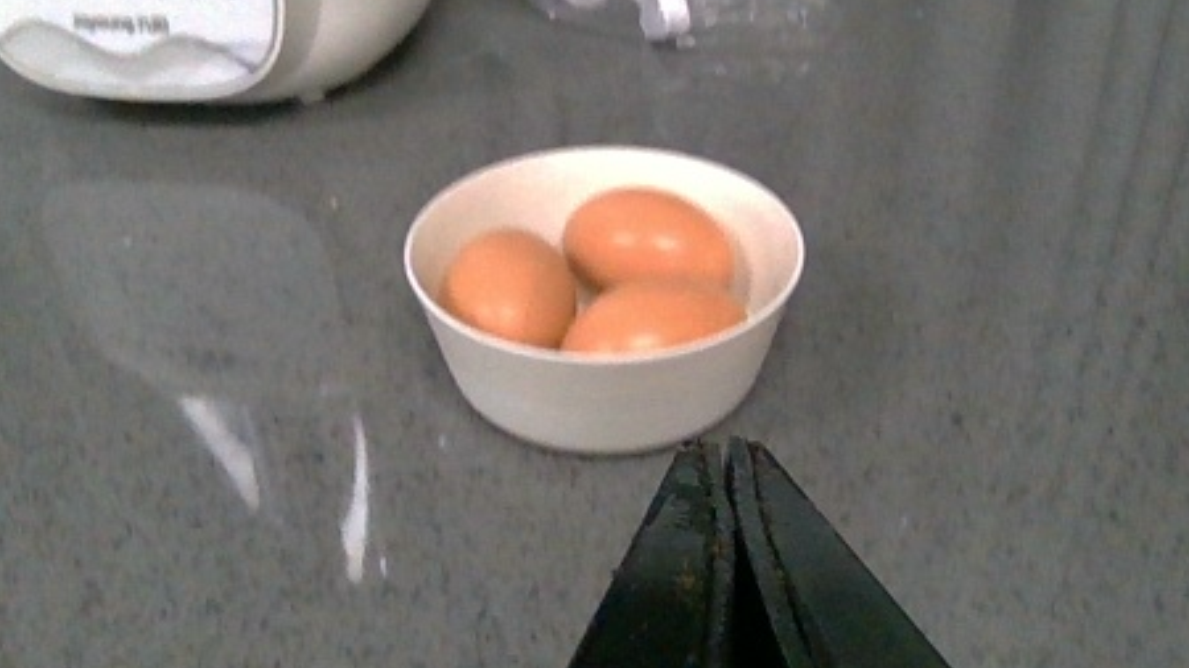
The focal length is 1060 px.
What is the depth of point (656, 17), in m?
0.58
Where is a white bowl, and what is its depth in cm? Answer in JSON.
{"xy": [593, 405], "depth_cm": 28.1}
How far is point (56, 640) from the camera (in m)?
0.25
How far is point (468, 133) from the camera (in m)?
0.49
